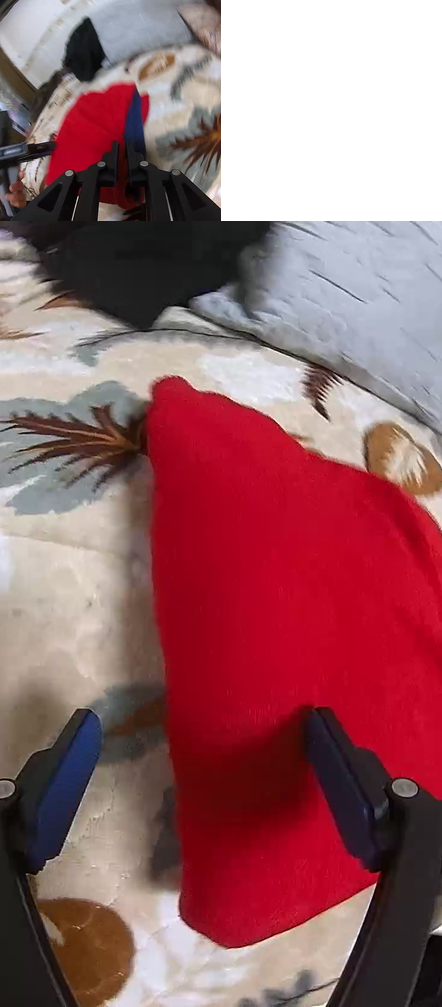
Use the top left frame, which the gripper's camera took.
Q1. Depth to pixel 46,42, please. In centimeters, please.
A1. approximately 72.3 cm

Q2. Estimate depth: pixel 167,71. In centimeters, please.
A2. approximately 25.0 cm

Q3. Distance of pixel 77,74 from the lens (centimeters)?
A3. approximately 54.5 cm

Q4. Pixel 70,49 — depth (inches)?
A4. approximately 21.8 in

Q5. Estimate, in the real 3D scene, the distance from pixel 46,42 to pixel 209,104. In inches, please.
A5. approximately 47.8 in

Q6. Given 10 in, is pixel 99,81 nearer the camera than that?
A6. no

